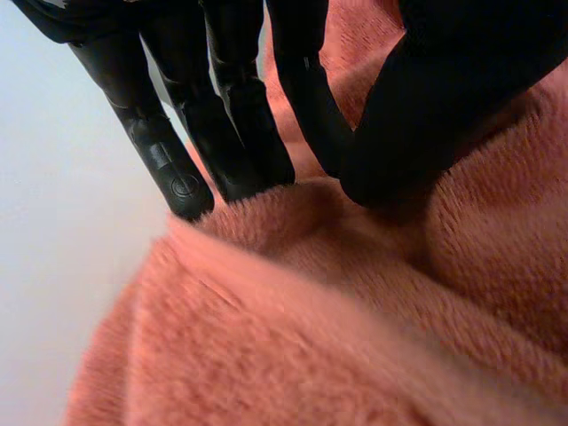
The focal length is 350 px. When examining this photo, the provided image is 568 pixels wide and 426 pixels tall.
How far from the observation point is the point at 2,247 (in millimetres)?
298

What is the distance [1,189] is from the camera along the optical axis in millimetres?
319
